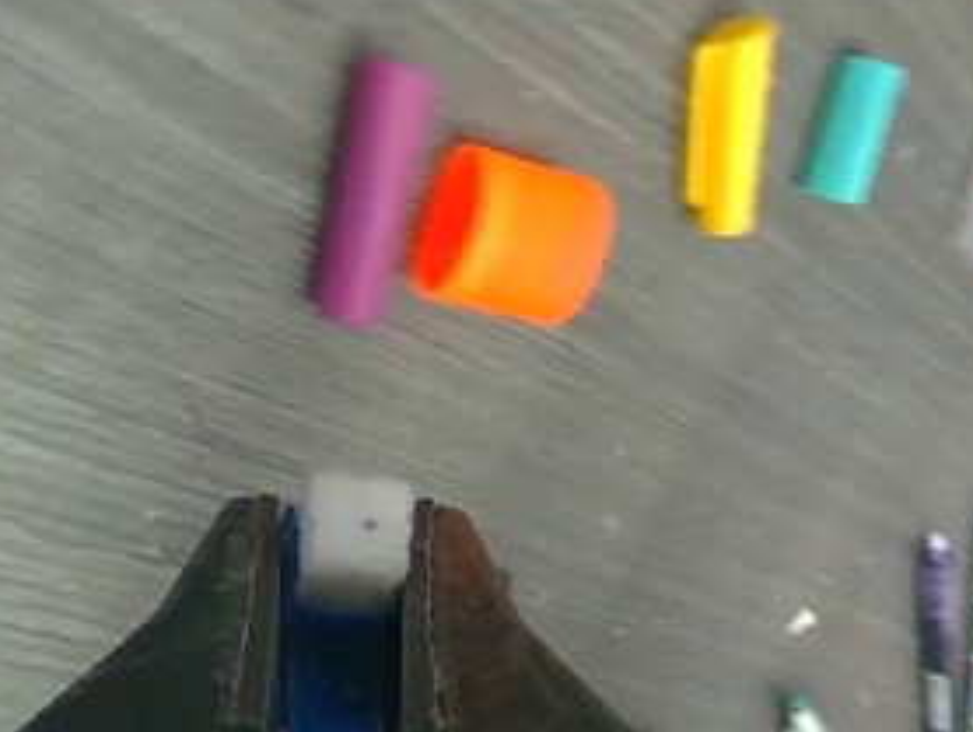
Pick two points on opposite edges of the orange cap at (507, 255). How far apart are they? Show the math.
Actual span: about 2.5 cm
Edge pixels: (490, 311), (536, 164)
Span in the image = sqrt((536 - 490)^2 + (311 - 164)^2) = 154 px
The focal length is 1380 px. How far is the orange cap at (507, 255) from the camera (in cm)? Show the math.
Distance from the camera = focal length * actual span / span in the image = 1380 * 2.5 / 154 = 22.4 cm
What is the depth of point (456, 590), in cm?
11.4
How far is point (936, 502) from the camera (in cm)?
39.9
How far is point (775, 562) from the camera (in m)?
0.352
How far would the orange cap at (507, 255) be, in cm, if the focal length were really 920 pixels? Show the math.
Distance from the camera = focal length * actual span / span in the image = 920 * 2.5 / 154 = 14.9 cm
